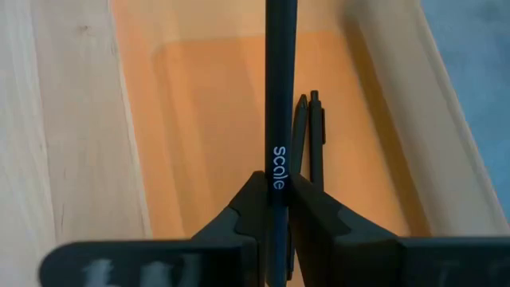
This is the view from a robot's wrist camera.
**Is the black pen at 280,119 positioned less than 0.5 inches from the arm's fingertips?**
no

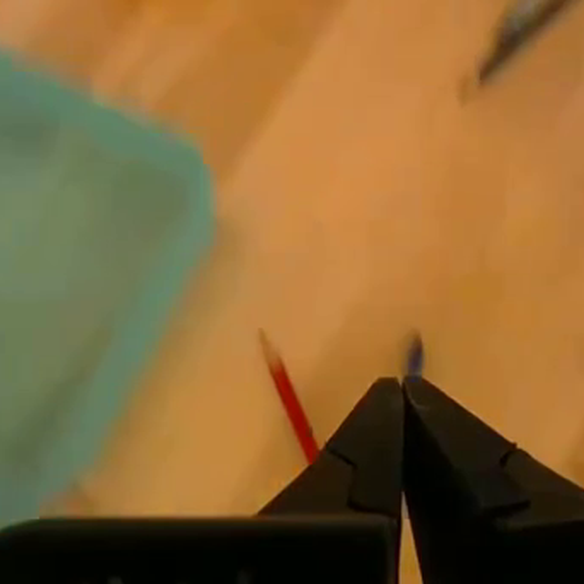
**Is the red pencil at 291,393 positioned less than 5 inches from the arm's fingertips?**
no

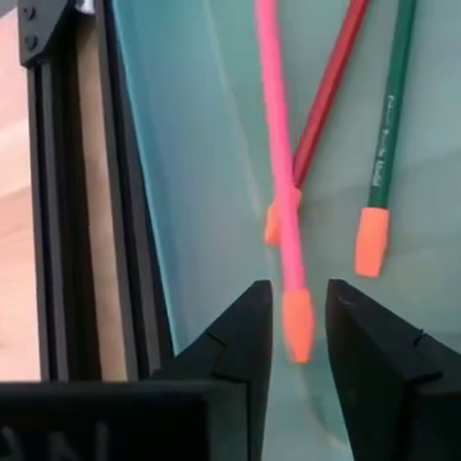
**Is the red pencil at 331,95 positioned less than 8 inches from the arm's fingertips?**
yes

